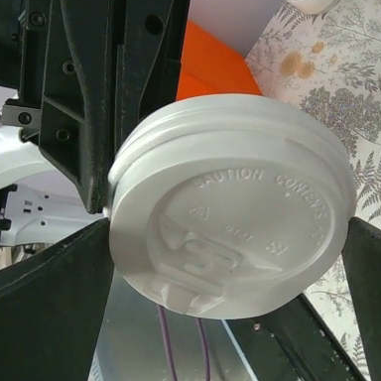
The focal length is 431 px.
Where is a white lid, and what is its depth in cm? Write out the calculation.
Position in the image: (231, 193)
Opposite edges: (108, 206), (355, 206)
Apparent size = 355 − 108 = 247 px
Real size ≈ 7.4 cm
Depth = focal length × real size ÷ apparent size = 431 × 7.4 ÷ 247 = 12.9 cm
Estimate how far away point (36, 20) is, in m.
0.187
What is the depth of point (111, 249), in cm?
13.6
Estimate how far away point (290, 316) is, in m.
0.568
